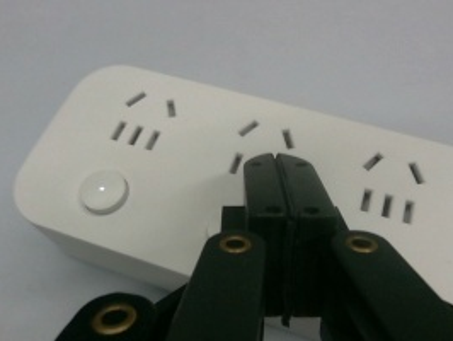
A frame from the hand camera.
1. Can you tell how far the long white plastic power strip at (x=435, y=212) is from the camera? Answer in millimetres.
approximately 115 mm
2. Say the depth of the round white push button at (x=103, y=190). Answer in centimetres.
approximately 12 cm
